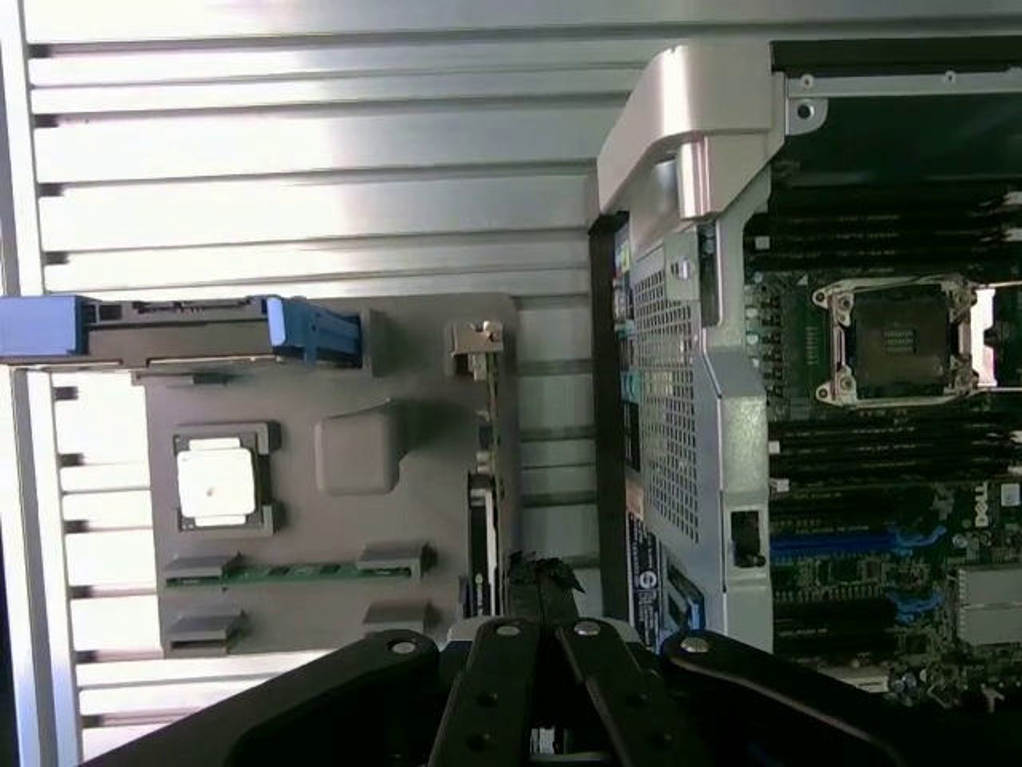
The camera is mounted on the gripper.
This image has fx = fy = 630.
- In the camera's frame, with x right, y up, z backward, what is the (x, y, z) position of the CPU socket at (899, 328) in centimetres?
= (22.8, 3.6, -36.4)
